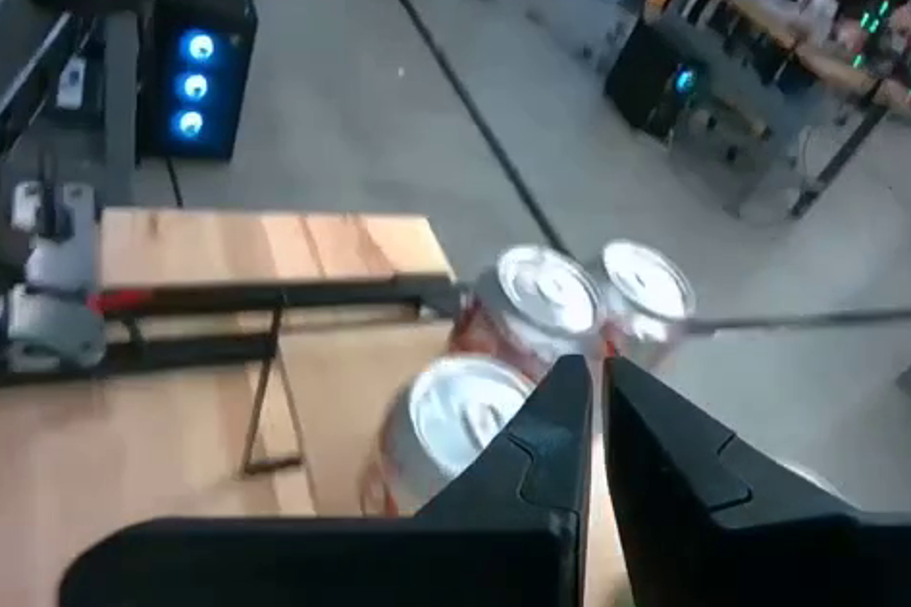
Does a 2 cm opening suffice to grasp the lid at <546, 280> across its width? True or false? false
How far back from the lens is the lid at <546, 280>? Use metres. The lid at <546, 280> sits about 0.293 m away.
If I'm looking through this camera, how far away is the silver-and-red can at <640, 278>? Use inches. It's 12.9 in away.
